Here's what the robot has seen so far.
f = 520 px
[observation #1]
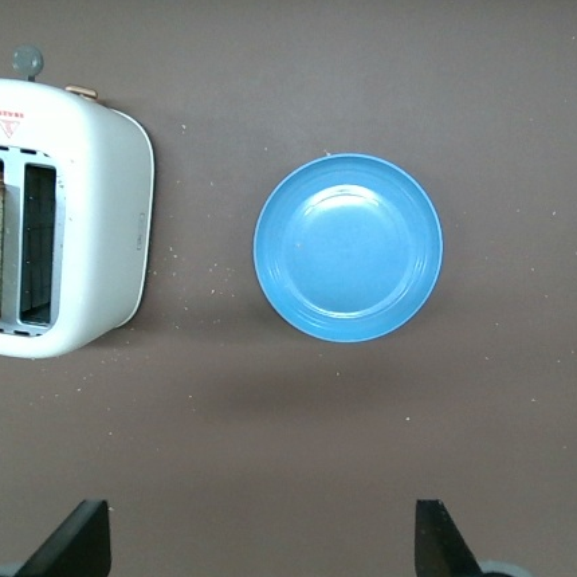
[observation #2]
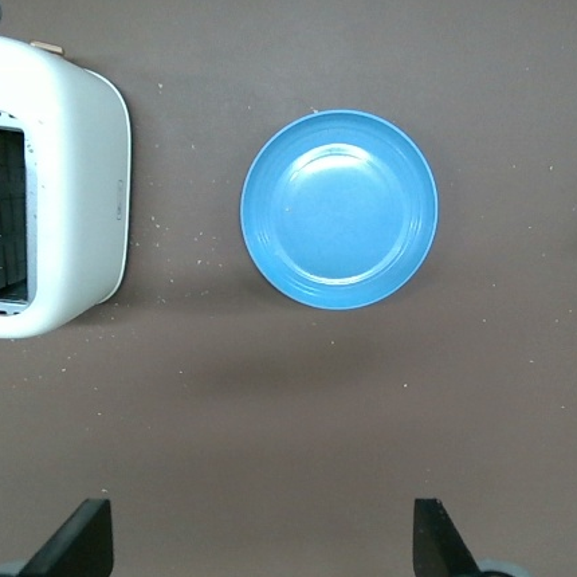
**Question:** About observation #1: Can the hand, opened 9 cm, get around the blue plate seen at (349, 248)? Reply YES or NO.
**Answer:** NO

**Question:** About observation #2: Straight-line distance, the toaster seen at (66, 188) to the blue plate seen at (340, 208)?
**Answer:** Around 26.7 cm

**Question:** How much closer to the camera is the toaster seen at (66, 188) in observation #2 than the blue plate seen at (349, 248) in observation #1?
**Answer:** 18.2 cm

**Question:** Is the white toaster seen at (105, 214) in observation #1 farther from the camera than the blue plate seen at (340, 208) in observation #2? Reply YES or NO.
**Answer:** NO

